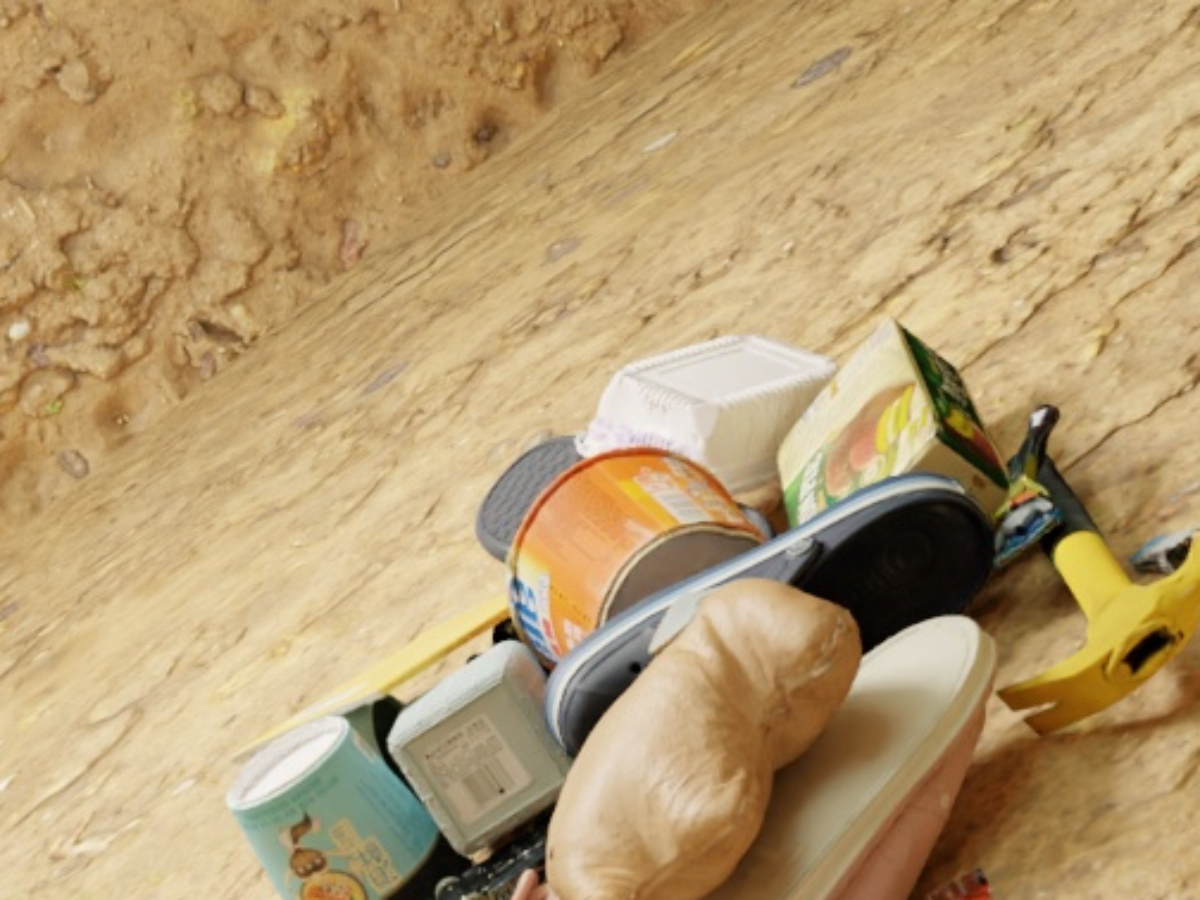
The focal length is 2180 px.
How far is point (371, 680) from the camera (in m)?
1.34
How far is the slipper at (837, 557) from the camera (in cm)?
112.1
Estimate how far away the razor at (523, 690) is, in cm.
133.6
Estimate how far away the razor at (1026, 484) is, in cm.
114.4
